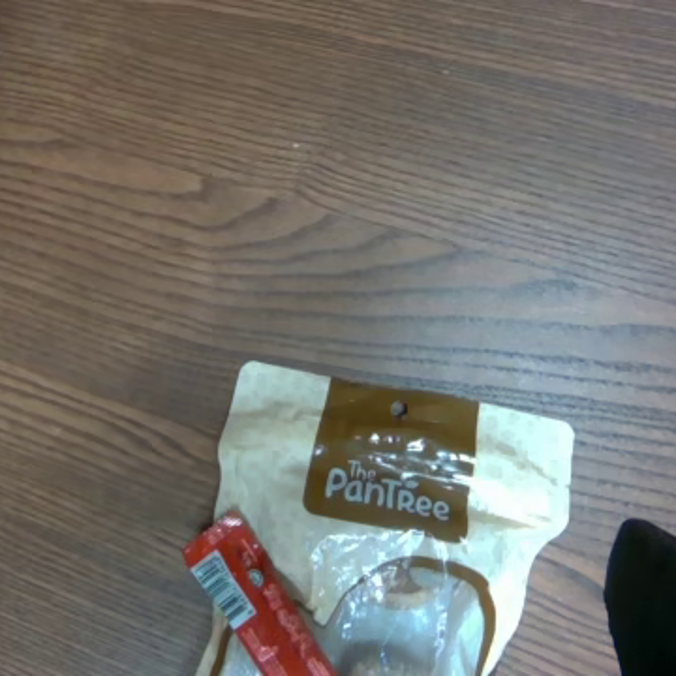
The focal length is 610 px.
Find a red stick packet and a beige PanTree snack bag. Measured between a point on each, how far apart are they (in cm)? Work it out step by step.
Red stick packet: at (228, 560), depth ≈ 27.8 cm
Beige PanTree snack bag: at (395, 487), depth ≈ 27.5 cm
Offset in the image plane ≈ 8.3 cm
Depth offset = 27.8 - 27.5 = 0.3 cm
Straight-line distance = √(offset in the image plane² + depth offset²) = √(8.3² + 0.3²) = 8.3 cm
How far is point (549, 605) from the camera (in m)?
0.27
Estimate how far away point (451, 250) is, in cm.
29.2
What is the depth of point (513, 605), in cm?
27.0
